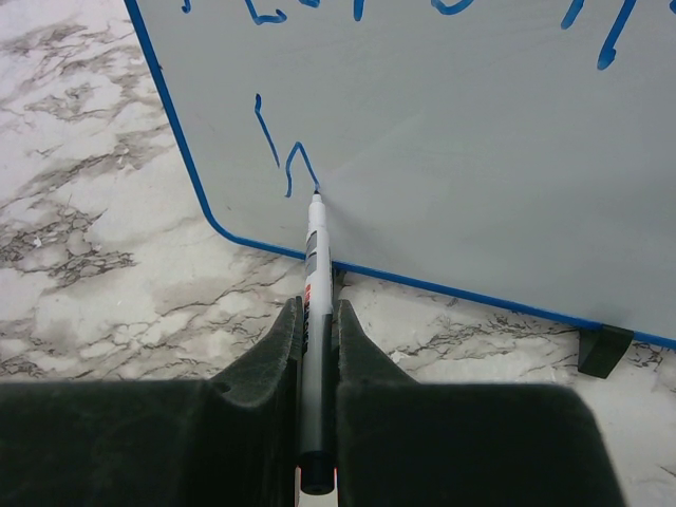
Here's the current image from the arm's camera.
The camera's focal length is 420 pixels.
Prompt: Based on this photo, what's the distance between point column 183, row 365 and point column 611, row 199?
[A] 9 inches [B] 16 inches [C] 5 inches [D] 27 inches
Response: A

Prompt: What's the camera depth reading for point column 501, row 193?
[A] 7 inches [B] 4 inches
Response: A

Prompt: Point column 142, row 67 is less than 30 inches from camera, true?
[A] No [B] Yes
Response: B

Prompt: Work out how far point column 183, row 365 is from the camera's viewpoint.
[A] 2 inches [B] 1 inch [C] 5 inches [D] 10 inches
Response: D

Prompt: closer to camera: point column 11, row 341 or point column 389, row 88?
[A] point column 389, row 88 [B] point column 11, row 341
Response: A

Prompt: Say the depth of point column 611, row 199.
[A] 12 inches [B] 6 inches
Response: B

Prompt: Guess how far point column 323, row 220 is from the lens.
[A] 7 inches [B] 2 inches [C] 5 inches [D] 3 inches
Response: A

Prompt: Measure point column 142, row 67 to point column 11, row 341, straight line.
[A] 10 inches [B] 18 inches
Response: A

